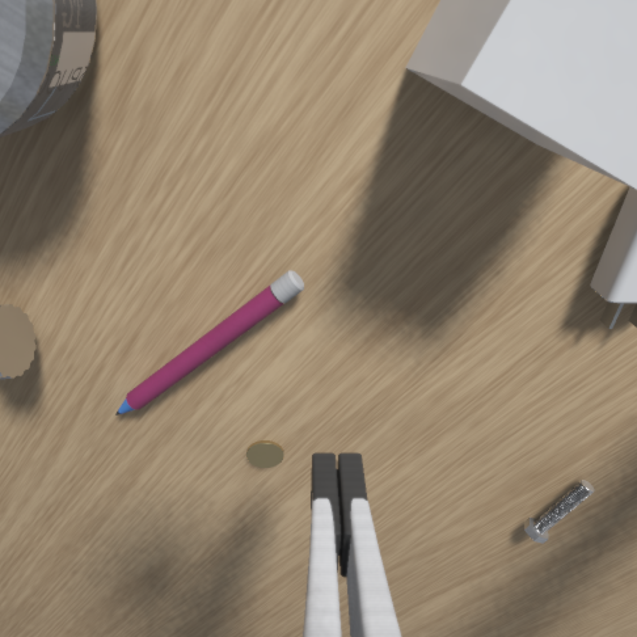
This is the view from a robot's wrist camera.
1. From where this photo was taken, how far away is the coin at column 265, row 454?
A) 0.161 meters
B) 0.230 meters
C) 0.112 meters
B) 0.230 meters
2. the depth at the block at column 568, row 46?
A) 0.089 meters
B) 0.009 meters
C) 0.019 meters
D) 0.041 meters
A) 0.089 meters
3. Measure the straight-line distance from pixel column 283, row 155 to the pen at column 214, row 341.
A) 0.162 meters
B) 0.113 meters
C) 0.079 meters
C) 0.079 meters
